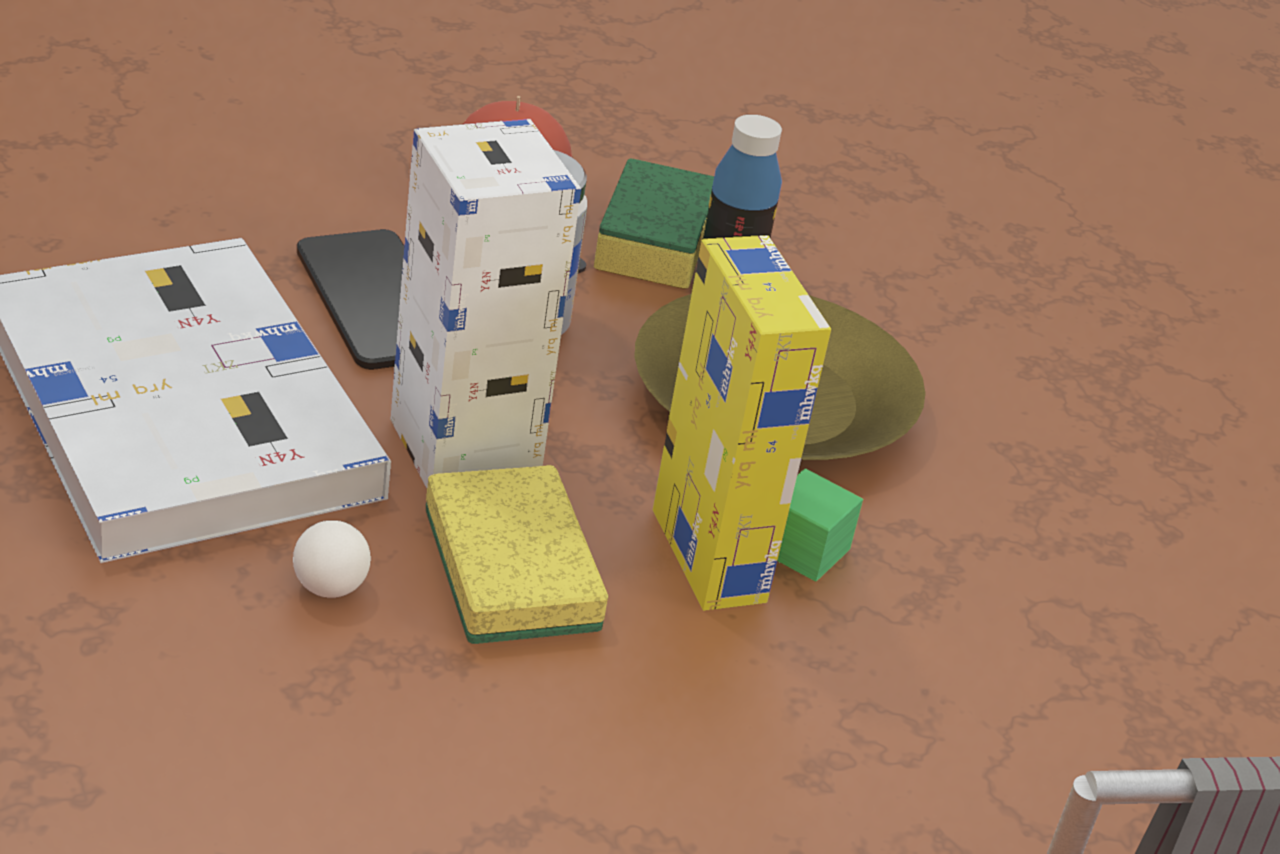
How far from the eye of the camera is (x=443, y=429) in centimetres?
111.4

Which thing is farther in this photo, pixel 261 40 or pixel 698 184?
pixel 261 40

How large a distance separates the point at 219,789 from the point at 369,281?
43.2 cm

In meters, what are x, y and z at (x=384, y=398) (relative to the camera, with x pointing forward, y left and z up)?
(1.209, 0.152, 0.017)

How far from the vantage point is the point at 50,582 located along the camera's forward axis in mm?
1044

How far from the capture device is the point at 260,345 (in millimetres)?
1187

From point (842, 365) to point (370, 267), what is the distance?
12.15 inches

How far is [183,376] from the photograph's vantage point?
1.15 metres

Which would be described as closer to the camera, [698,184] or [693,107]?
[698,184]

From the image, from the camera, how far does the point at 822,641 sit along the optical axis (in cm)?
109.0

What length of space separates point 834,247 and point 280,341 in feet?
1.39

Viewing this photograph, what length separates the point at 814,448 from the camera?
121.4cm

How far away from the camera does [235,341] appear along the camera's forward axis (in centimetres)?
118.6

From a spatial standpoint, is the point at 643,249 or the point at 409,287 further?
the point at 643,249

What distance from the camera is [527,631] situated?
105.6 centimetres

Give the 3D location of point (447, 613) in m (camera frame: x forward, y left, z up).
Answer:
(1.067, 0.101, -0.098)

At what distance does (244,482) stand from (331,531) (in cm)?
7.0

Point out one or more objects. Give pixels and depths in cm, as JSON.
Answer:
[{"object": "book", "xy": [182, 398], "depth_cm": 113.6}, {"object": "phone", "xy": [359, 289], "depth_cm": 128.3}]
